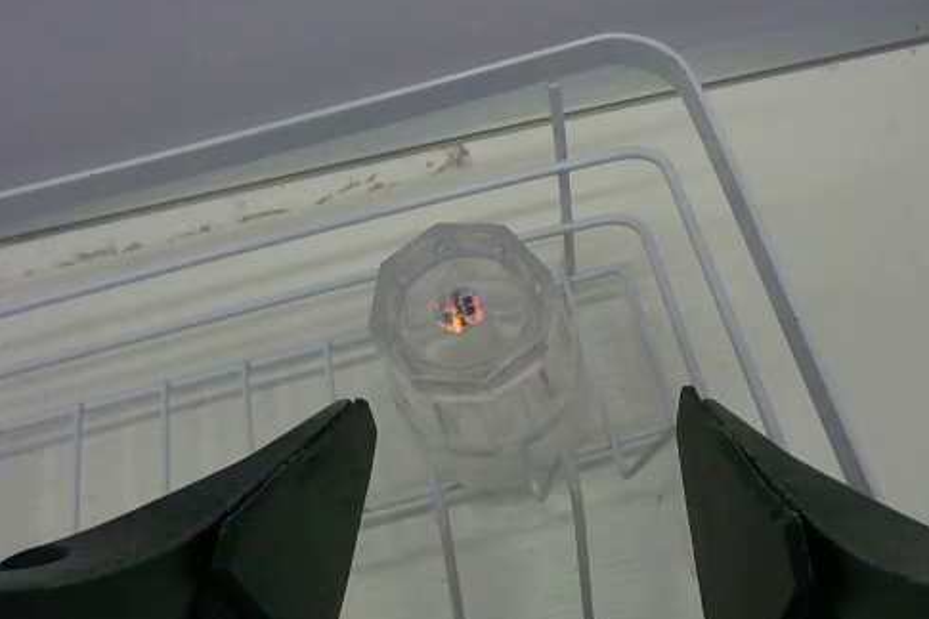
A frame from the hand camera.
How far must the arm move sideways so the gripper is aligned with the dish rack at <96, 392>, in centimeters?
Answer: left by 17.3
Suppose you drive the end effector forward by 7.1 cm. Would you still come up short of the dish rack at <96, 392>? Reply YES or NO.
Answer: YES
